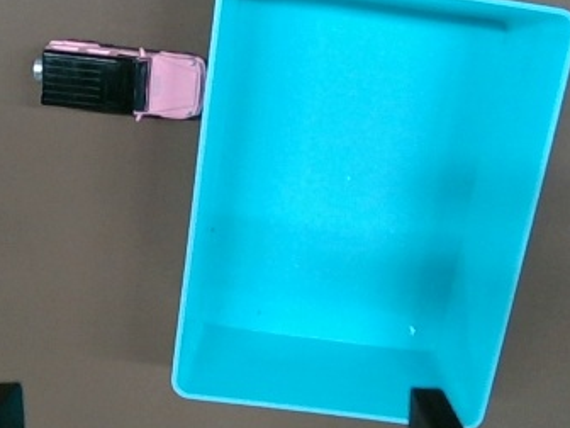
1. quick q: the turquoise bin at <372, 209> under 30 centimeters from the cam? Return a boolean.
false
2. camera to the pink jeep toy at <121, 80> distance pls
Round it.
48 centimeters
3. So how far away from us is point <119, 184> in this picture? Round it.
56 centimeters
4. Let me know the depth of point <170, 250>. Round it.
58 centimeters
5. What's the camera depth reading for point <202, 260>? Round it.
56 centimeters
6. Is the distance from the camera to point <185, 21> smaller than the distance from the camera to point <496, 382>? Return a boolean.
true
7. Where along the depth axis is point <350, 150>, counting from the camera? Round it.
55 centimeters
